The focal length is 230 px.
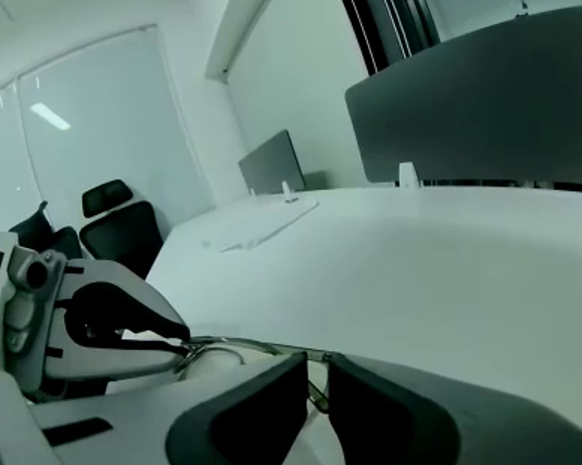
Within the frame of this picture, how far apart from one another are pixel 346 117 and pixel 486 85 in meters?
0.617

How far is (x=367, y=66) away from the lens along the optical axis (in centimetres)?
63.1

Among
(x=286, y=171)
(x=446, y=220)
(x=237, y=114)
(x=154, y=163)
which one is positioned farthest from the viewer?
(x=237, y=114)

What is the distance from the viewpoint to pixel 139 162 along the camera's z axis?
4.863 ft

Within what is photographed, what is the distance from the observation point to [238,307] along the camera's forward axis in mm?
255

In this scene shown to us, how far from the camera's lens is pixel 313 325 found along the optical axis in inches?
7.34

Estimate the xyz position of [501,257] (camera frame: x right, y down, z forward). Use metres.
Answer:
(0.198, 0.023, 0.160)

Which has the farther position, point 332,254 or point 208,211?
point 208,211

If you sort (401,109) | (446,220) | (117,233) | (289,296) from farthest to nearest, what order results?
(117,233)
(401,109)
(446,220)
(289,296)

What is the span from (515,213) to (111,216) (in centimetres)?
185.9

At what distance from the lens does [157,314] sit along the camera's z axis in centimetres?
15.7

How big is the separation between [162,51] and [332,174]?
1721mm

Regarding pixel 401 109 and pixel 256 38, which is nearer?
pixel 401 109

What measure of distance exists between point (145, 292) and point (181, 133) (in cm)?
178.2

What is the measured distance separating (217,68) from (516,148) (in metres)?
1.894

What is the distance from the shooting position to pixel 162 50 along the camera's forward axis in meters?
1.395

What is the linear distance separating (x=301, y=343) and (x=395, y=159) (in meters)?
0.437

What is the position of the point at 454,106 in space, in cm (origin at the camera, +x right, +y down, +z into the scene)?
(26.6, -21.4, 29.2)

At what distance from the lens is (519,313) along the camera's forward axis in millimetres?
105

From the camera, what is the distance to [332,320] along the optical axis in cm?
18.3

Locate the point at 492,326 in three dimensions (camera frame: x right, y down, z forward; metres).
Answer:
(0.134, 0.063, 0.109)

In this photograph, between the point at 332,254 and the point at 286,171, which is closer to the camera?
the point at 332,254

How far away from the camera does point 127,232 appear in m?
1.369
